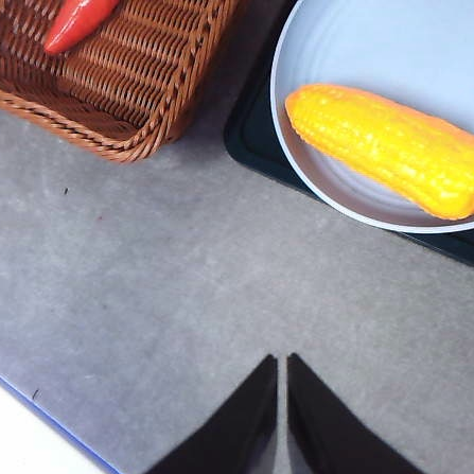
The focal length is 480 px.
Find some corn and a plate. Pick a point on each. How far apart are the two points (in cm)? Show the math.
Corn: pixel (392, 150), depth ≈ 26.2 cm
Plate: pixel (356, 44), depth ≈ 32.4 cm
Offset across the image ≈ 8.5 cm
Depth offset = 32.4 − 26.2 = 6.2 cm
Straight-line distance = √(offset across the image² + depth offset²) = √(8.5² + 6.2²) = 10.5 cm
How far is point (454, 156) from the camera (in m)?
0.249
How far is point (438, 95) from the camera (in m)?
0.299
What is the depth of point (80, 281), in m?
0.366
